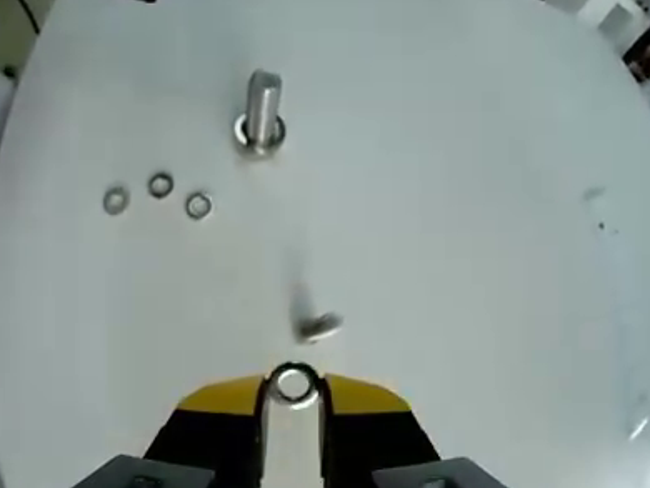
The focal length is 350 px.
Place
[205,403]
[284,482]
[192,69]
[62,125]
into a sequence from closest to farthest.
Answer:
[205,403] → [284,482] → [62,125] → [192,69]

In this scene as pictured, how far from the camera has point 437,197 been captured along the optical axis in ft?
0.88

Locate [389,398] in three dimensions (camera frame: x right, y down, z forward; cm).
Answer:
(1.9, 4.4, 9.4)

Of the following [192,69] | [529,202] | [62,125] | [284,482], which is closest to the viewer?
[284,482]

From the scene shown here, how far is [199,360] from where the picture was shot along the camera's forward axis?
0.19 metres

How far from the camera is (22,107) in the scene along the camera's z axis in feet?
0.69

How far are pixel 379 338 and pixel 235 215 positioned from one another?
123 mm

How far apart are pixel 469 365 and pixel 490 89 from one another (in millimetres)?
287

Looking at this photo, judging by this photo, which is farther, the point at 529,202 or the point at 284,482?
the point at 529,202

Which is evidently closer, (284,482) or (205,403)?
(205,403)

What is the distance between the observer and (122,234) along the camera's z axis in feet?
0.67

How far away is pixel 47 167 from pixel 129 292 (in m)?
0.12

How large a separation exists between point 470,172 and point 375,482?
0.899ft

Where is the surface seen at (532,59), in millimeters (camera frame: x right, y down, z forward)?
(309, -255, 394)

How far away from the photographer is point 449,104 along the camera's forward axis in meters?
0.31

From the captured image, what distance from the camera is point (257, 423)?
2.93 inches

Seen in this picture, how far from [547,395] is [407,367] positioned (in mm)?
146

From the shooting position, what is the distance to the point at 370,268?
0.773 feet

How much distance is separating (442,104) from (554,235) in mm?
166

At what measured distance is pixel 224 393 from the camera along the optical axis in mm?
86

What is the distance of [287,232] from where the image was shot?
23.0 centimetres

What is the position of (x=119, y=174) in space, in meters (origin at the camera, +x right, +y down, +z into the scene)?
(-0.144, -0.049, 0.215)

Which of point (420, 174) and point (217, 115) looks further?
point (420, 174)
